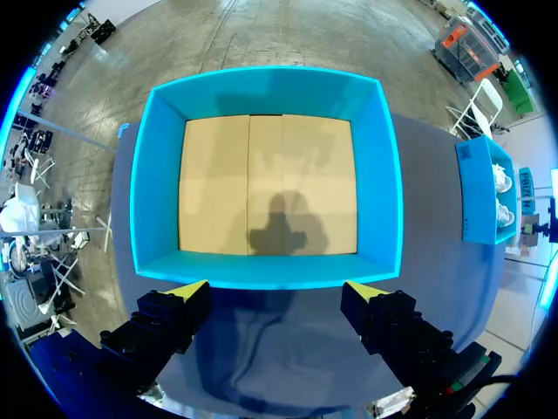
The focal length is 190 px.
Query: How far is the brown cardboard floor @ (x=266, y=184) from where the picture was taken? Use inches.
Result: Somewhere near 13.3 in.
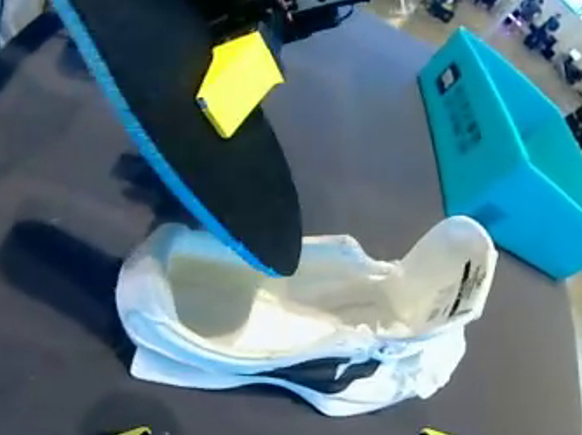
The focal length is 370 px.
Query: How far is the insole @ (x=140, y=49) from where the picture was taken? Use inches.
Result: Somewhere near 3.8 in.
